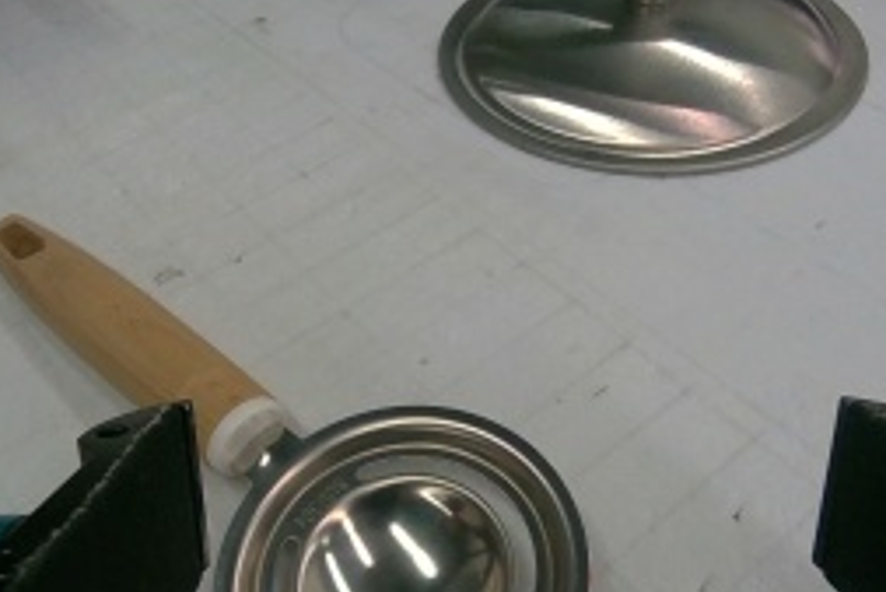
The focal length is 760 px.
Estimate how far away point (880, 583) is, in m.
0.09
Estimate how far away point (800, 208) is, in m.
0.22
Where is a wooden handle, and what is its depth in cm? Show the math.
Position in the image: (145, 348)
Endpoints: (99, 373), (155, 302)
Size in pixels = √((155 - 99)² + (373 - 302)²) = 90 px
True size ≈ 2.2 cm
Distance = focal length · true size / size in pixels = 760 · 2.2 / 90 = 18.6 cm
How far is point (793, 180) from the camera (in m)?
0.23
